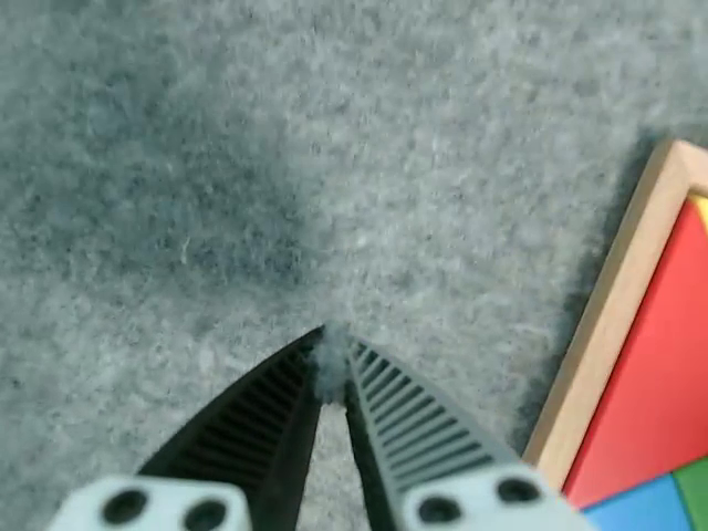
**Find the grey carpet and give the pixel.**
<222, 166>

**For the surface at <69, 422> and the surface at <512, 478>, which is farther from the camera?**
The surface at <69, 422>.

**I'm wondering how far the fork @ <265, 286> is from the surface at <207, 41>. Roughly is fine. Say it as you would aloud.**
Not in frame.

